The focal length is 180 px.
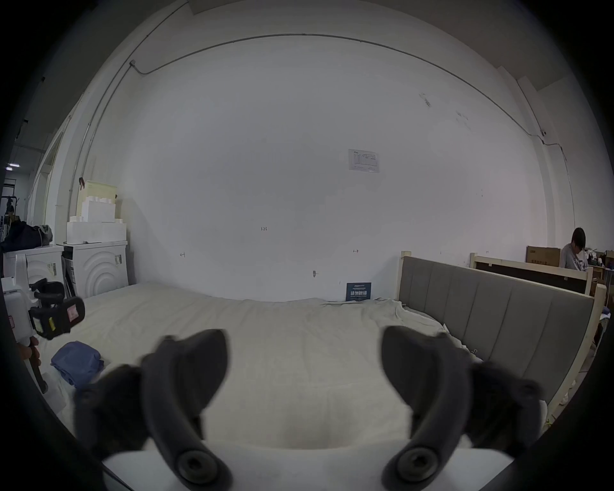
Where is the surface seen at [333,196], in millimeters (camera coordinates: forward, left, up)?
(1173, -175, 328)

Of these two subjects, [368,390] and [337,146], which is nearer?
[368,390]

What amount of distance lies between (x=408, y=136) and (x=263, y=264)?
4.930 feet

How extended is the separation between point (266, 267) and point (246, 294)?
0.24 m

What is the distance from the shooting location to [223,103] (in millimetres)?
1102

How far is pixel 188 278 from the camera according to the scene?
1167mm

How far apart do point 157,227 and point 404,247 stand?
6.317ft

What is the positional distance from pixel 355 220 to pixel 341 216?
0.329 ft

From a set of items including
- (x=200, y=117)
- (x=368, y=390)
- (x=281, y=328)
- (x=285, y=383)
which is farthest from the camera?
(x=200, y=117)

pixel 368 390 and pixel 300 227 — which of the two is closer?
pixel 368 390

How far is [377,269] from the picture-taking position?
120.2cm

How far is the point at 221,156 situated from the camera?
1.13 metres

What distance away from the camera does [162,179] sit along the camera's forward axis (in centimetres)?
112.7

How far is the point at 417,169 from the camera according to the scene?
3.841 feet

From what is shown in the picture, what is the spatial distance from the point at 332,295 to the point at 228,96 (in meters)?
1.82

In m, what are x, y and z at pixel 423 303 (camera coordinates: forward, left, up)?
(0.801, -0.608, -0.300)

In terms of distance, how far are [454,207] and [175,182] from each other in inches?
90.39

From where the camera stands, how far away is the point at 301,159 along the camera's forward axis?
115.3 centimetres

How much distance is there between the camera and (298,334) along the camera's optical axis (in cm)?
70.7

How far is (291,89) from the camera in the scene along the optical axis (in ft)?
3.65

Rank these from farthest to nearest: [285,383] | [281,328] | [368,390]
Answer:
[281,328]
[285,383]
[368,390]

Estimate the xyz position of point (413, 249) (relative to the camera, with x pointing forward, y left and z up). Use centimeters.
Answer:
(120.1, -78.9, -2.3)
